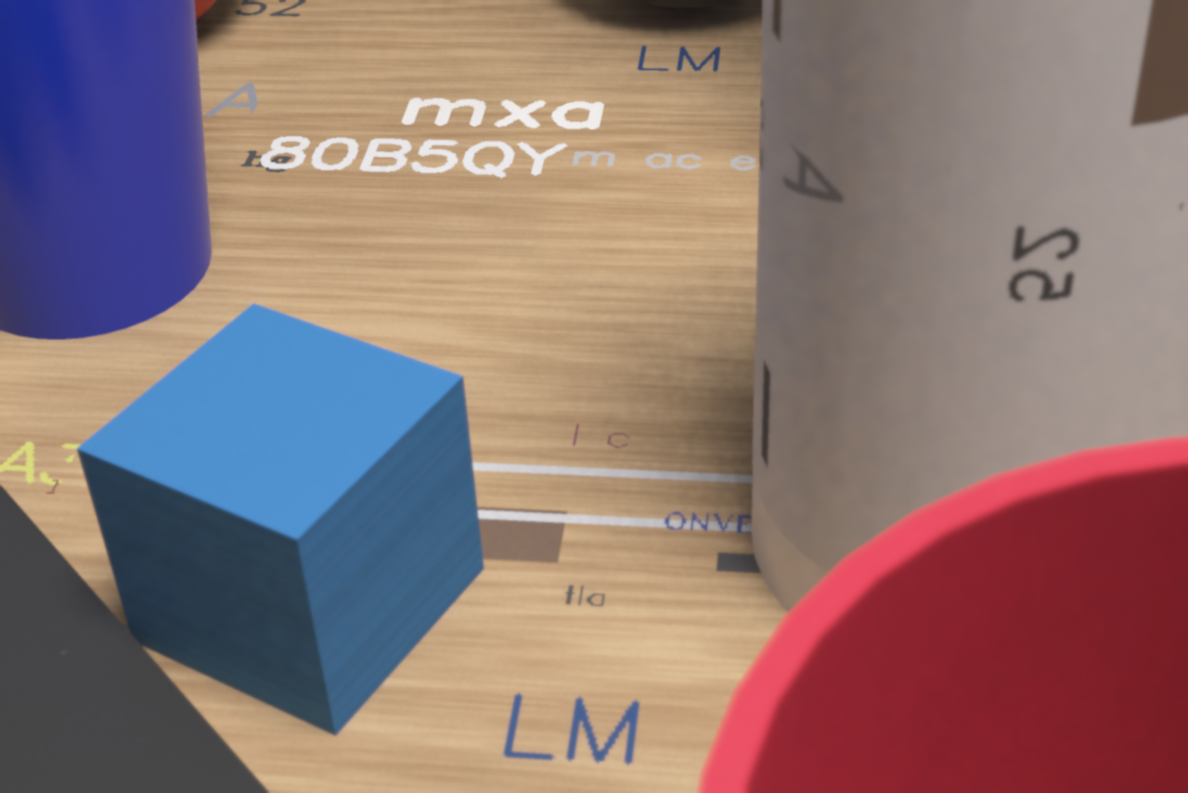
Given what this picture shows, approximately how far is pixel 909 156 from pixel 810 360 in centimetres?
3.9

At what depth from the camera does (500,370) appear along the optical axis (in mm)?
324

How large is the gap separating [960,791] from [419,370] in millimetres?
125

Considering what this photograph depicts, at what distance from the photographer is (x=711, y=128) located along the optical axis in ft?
1.275

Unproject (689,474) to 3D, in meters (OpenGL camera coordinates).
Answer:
(0.016, -0.013, -0.300)

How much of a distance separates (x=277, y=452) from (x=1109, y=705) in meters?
0.129

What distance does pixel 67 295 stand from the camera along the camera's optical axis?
329 mm

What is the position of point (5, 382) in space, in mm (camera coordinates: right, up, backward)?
(-108, 3, -328)

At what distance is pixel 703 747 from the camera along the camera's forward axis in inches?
10.00

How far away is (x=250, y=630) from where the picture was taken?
10.00 inches

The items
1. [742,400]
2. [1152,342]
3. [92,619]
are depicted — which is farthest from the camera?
[742,400]

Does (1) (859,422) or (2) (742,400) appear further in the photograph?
(2) (742,400)

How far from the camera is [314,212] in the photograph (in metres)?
0.369

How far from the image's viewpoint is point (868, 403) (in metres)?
0.236

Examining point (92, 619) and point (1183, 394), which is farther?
point (92, 619)

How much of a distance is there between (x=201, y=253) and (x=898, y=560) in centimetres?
24.1

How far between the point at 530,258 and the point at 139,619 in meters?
0.117

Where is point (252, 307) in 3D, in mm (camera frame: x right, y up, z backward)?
(-53, 14, -275)

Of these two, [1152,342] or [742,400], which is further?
[742,400]

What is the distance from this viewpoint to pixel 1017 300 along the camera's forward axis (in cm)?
21.7

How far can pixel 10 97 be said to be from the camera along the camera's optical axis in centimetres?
29.8

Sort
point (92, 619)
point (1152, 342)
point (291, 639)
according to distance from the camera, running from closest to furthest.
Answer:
point (1152, 342) → point (291, 639) → point (92, 619)

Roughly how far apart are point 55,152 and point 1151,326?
0.613 ft
